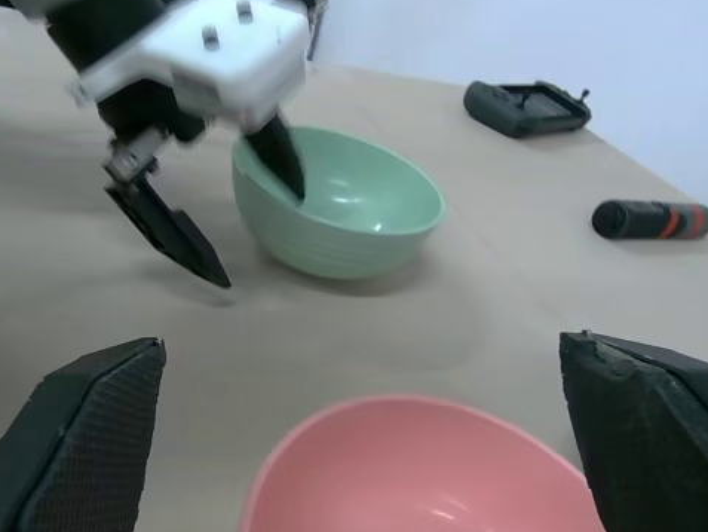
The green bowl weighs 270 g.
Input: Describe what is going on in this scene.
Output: A robot gripper with black fingers and a white body is at a green bowl, with one finger over its rim, while a pink bowl sits in the foreground between two dark gripper fingers at the image edges. Toward the back right of the pale surface are a dark tray-like object and a black cylindrical object with red bands.
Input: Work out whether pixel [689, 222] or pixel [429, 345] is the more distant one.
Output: Pixel [689, 222].
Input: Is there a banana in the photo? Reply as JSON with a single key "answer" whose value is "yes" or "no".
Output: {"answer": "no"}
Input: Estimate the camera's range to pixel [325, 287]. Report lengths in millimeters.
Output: About 347 millimeters.
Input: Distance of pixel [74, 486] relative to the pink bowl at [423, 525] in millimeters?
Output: About 197 millimeters.
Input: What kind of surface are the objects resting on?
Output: A plain, pale beige tabletop
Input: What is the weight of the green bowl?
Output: 270 g
